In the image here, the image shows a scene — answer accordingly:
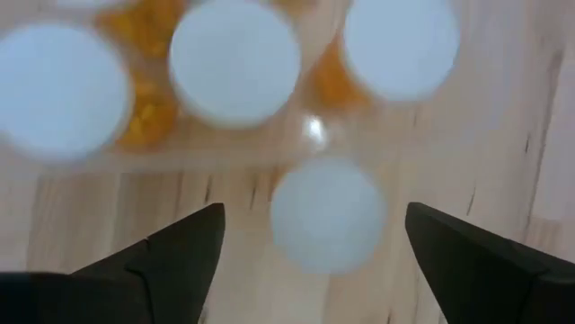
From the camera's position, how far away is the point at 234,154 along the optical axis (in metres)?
0.170

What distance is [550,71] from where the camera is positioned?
189mm

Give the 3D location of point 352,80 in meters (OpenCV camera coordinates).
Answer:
(0.025, -0.032, 0.112)

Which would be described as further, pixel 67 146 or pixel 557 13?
pixel 557 13

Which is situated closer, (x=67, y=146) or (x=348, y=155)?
(x=67, y=146)

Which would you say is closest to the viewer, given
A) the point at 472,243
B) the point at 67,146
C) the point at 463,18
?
the point at 472,243

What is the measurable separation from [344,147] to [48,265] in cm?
18.3

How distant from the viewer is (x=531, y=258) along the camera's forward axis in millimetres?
63

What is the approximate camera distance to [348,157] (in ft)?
0.585

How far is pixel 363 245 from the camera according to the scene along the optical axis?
0.113 m

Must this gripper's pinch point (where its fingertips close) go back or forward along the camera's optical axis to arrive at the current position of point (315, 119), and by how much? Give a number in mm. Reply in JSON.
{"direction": "forward", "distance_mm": 65}

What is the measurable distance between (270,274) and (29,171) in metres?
0.148

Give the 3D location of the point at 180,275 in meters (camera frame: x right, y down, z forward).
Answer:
(-0.027, 0.028, 0.073)

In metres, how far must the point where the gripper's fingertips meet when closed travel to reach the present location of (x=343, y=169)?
0.019

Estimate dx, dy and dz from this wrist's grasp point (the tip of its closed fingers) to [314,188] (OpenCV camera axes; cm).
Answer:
(-0.1, -0.9, 0.0)

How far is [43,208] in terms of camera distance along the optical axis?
161 millimetres

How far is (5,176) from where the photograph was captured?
158mm

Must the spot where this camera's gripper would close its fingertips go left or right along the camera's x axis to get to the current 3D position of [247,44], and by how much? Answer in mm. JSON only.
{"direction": "left", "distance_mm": 24}

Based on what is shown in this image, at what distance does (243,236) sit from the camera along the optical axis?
174 millimetres

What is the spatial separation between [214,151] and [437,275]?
12.6cm

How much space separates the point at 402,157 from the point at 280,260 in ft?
0.325

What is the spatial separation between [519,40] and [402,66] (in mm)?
139

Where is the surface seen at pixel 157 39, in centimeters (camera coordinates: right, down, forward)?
(-7.0, -6.6, 15.5)

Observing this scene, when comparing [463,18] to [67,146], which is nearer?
[67,146]

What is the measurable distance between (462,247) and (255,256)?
125mm

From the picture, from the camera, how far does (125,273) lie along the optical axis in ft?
0.189

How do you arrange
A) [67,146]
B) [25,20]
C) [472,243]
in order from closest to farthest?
1. [472,243]
2. [67,146]
3. [25,20]
